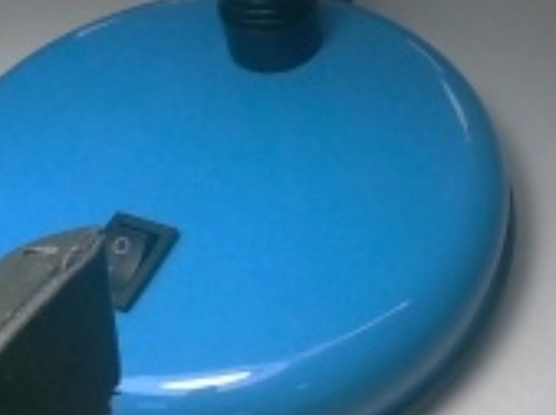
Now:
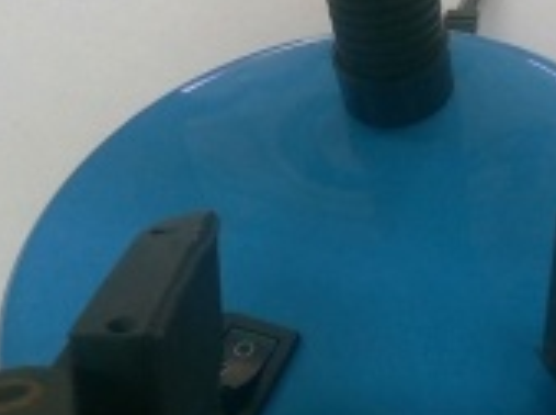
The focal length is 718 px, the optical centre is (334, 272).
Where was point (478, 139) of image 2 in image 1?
[340, 84]
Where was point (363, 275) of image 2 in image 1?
[238, 187]
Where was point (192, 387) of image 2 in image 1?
on the gripper
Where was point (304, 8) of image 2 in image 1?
out of view
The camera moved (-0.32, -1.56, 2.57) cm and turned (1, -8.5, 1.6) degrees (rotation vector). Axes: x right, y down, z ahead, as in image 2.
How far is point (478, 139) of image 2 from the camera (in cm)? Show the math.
Match in image 1: (340, 84)
Lens distortion: small
With the camera's turn undone = (340, 84) rotated by (-1, 8.5, -1.6) degrees = (442, 94)
Shift in y = 94 - 139 = -45 px
Pixels from centre = 94 - 272 = -178 px
Depth = (focal length * move down - pixels from centre * move ahead) / shift = (718 * (-1.56) - (-178) * 2.57) / (-45) = (-1120.08 - (-457.46)) / (-45) = -662.62 / (-45) = 14.7 cm
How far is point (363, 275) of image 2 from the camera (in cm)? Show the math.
Match in image 1: (238, 187)
Lens distortion: small
With the camera's turn undone = (238, 187) rotated by (-1, 8.5, -1.6) degrees = (343, 202)
Shift in y = 202 - 275 = -73 px
Pixels from centre = 202 - 272 = -70 px
Depth = (focal length * move down - pixels from centre * move ahead) / shift = (718 * (-1.56) - (-70) * 2.57) / (-73) = (-1120.08 - (-179.9)) / (-73) = -940.18 / (-73) = 12.9 cm
